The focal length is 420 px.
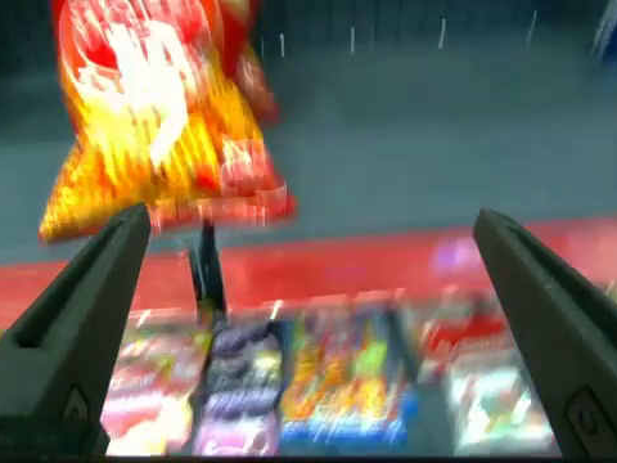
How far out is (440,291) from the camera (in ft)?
0.754

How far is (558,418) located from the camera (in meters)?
0.091

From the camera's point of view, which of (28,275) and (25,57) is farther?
(25,57)

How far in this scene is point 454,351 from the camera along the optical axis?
1.721 feet

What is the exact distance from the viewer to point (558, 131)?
287 mm

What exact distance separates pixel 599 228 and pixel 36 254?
0.290 metres

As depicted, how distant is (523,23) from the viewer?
1.358 feet

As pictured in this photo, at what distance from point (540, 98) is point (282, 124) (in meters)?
0.189

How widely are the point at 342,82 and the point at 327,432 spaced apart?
14.12 inches

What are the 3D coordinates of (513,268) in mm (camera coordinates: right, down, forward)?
(51, 9, 108)

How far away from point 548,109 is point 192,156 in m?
0.251

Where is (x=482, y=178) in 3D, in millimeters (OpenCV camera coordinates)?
(100, -30, 252)

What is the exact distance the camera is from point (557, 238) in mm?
223

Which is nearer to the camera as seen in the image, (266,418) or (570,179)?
(570,179)

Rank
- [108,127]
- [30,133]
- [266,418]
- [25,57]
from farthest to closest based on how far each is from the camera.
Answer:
1. [266,418]
2. [25,57]
3. [30,133]
4. [108,127]

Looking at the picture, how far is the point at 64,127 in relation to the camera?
0.315m

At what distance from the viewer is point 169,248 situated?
0.713ft
